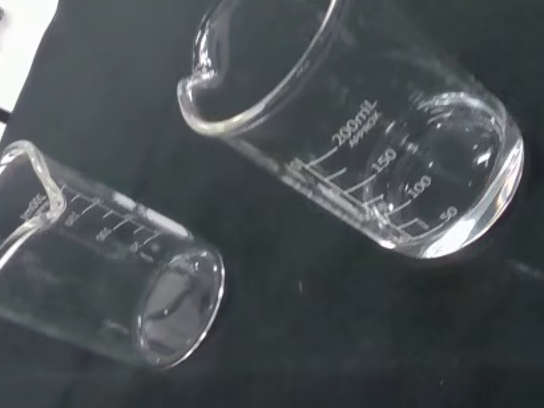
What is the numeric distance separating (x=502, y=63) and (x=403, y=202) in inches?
3.27

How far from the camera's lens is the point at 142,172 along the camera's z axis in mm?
465

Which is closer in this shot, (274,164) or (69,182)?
(274,164)

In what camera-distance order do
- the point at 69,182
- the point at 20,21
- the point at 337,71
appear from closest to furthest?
1. the point at 337,71
2. the point at 69,182
3. the point at 20,21

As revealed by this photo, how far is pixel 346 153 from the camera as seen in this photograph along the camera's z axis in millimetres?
232

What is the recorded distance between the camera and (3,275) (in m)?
0.30

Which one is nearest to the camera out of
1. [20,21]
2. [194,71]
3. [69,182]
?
[194,71]

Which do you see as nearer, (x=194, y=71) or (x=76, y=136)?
(x=194, y=71)

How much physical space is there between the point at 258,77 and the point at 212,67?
0.02 m

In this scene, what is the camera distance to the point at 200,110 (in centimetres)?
24.3

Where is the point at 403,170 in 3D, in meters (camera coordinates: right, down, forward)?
(0.040, -0.010, 0.242)

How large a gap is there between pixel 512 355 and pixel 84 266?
167mm

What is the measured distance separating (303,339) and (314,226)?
5.0 cm

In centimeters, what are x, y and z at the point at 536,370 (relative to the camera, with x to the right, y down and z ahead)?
(7.6, 4.8, 23.2)

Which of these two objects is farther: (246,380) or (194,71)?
(246,380)

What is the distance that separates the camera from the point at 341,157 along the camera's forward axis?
9.14 inches

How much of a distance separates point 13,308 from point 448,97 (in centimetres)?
18.4

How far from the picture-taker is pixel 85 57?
0.61 m

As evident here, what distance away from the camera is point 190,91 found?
252 millimetres

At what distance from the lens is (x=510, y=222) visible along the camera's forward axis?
262 mm

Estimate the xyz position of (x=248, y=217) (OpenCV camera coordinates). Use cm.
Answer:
(-1.1, 0.6, 37.0)

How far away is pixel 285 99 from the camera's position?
0.700 ft

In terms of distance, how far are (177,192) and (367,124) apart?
21.3cm
